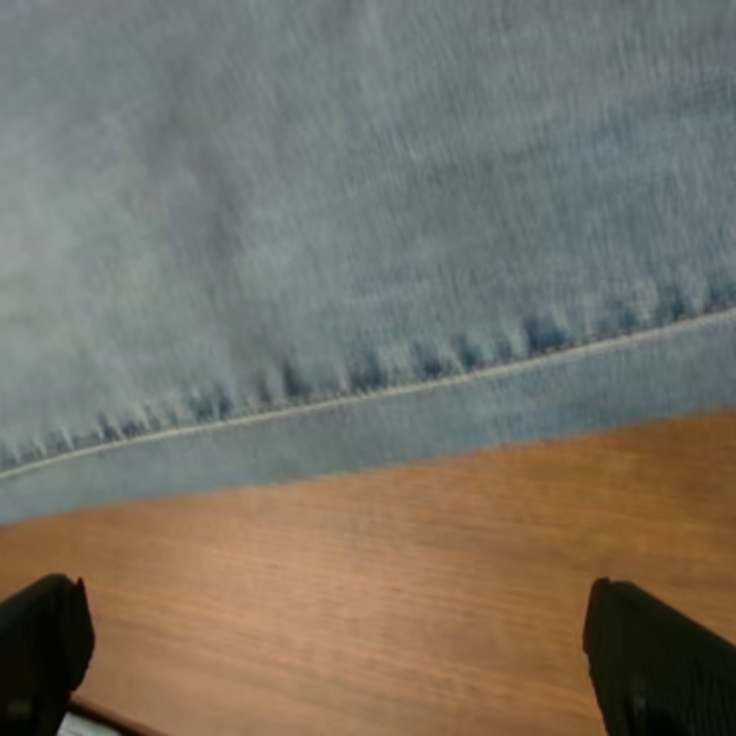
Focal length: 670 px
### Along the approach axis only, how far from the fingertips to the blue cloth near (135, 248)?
12.2cm

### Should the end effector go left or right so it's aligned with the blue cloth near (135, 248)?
Left

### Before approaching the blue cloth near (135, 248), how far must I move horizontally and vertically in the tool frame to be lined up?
Left 6.1cm, up 2.1cm

